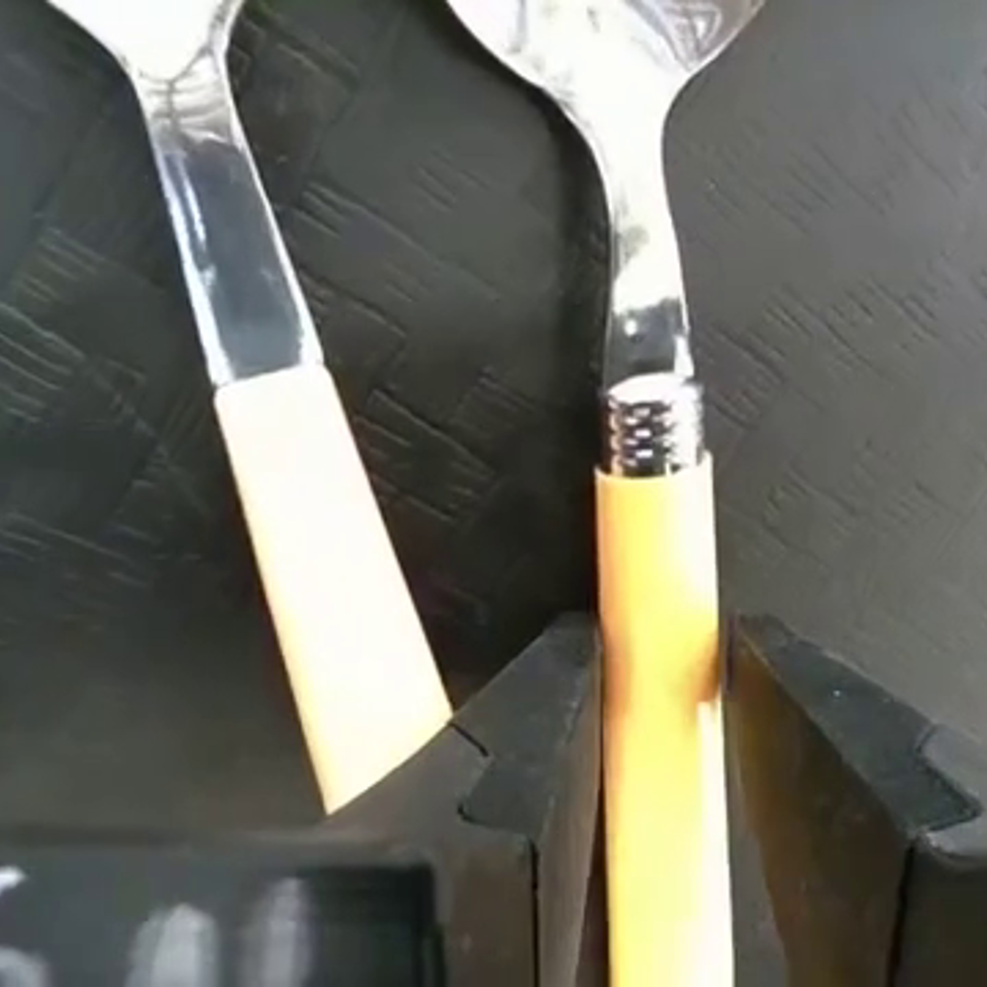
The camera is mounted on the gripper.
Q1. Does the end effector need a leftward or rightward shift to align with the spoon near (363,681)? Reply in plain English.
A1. Horizontally, the spoon near (363,681) is offset from the gripper to the left.

